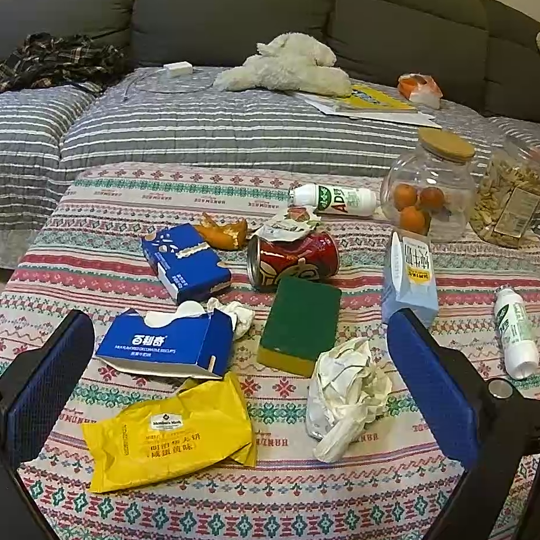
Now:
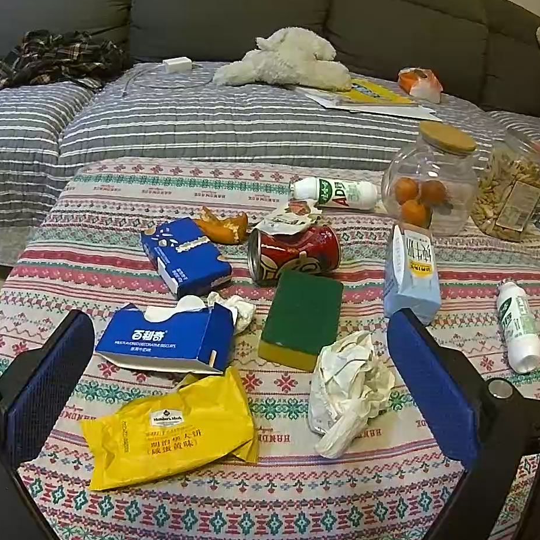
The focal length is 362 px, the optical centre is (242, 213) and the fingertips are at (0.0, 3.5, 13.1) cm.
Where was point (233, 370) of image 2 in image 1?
[232, 375]
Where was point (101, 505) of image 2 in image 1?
[101, 507]
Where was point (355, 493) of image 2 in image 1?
[352, 497]
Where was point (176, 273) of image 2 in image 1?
[176, 279]
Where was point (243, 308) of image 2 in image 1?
[243, 314]
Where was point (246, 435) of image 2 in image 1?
[244, 439]
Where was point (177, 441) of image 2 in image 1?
[176, 444]
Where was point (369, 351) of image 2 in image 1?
[367, 357]
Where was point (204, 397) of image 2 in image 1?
[203, 401]
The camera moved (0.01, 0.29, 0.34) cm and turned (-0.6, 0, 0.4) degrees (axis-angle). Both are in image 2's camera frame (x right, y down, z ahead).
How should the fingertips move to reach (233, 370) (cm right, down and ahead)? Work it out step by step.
Match in image 1: (232, 375)
Lens distortion: too large to triangulate
Estimated depth ≈ 25.8 cm
Right of the camera ≈ -0.7 cm
Down from the camera ≈ 12.0 cm
From the fingertips = (right, down, depth) - fingertips = (-0.7, 12.0, 25.8) - (0.0, 3.5, 13.1) = (-0.7, 8.5, 12.7) cm
Is that point where the fingertips would close? no
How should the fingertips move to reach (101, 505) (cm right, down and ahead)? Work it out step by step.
Match in image 1: (101, 507)
Lens distortion: too large to triangulate
Estimated depth ≈ 16.4 cm
Right of the camera ≈ -9.2 cm
Down from the camera ≈ 19.0 cm
From the fingertips = (right, down, depth) - fingertips = (-9.2, 19.0, 16.4) - (0.0, 3.5, 13.1) = (-9.2, 15.5, 3.3) cm
Is that point where the fingertips would close? no
